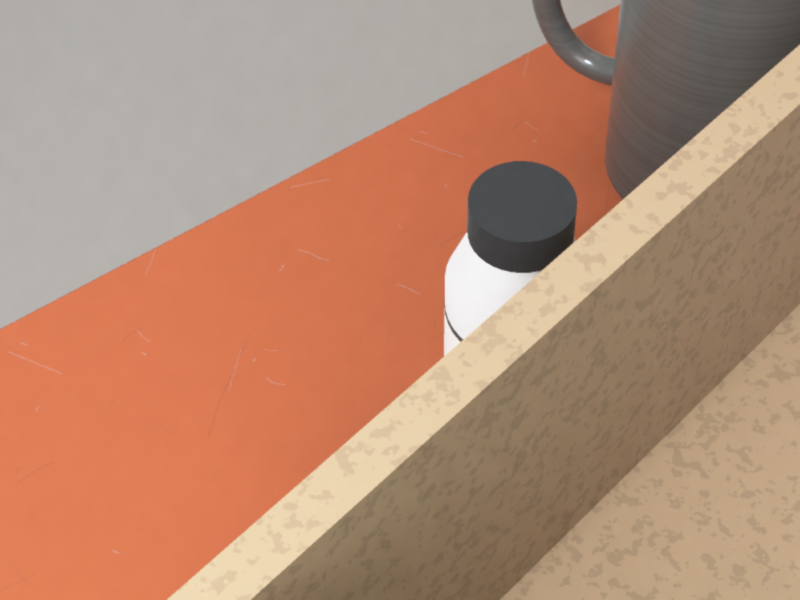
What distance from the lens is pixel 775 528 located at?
558 millimetres

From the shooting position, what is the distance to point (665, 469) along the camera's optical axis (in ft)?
1.875

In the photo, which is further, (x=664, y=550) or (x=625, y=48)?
(x=625, y=48)

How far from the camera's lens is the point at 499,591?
0.539 metres

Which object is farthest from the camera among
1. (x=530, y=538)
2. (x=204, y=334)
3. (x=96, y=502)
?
(x=204, y=334)

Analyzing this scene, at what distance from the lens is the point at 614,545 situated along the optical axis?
0.555 meters

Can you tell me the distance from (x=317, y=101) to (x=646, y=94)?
1.050 meters

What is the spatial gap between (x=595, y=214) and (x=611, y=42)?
8.8 cm

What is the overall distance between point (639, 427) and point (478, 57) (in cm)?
114.2

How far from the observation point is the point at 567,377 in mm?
486

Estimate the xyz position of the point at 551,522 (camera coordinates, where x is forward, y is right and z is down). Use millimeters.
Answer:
(541, 45, 66)

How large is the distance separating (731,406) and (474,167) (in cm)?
13.5

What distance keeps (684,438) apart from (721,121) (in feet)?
0.392

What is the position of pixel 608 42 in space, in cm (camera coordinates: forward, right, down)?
(69.8, 8.0, -9.8)

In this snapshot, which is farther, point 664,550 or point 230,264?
point 230,264

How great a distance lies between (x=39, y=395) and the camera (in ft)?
1.957

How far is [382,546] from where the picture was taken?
1.485 ft

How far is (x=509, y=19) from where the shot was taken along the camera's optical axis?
1.698 meters

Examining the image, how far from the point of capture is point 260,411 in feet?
1.940

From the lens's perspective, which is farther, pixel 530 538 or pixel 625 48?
pixel 625 48

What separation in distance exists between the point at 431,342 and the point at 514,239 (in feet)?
0.398

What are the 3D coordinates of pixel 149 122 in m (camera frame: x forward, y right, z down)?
(1.620, -0.222, -0.157)

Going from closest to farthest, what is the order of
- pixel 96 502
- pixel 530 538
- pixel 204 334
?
pixel 530 538 → pixel 96 502 → pixel 204 334
